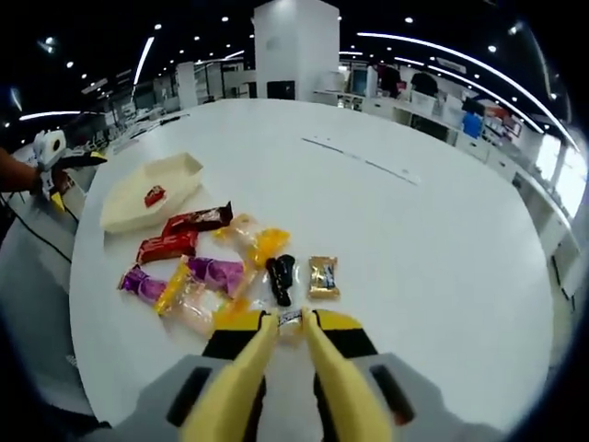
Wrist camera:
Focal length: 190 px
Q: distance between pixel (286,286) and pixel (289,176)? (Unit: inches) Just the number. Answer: 8
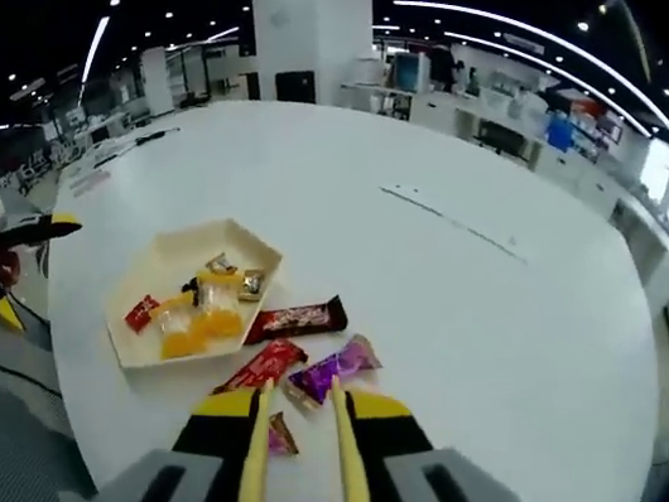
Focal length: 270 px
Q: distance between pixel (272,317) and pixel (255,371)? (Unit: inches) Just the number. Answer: 2
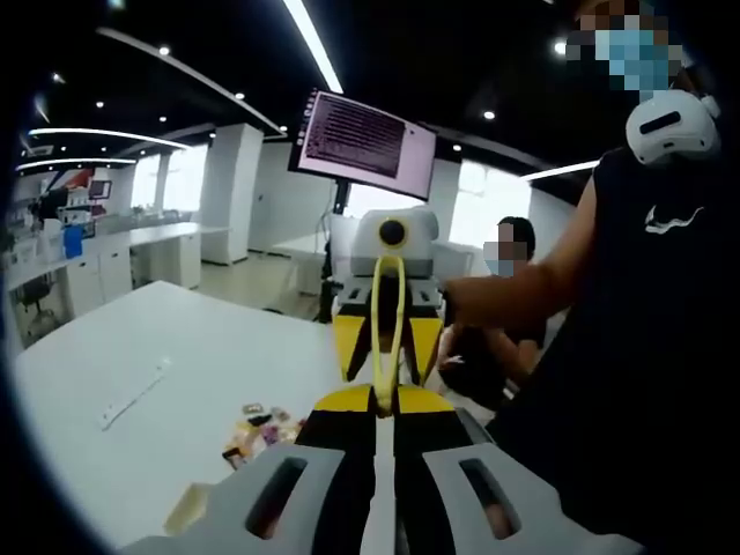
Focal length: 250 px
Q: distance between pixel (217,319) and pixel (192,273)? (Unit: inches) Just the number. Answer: 101
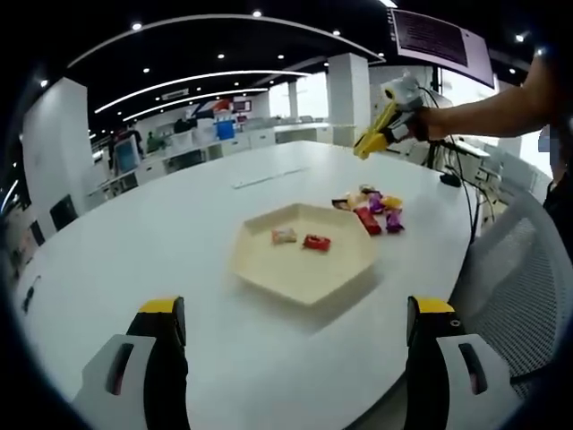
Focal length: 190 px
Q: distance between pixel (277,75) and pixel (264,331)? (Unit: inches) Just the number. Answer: 273
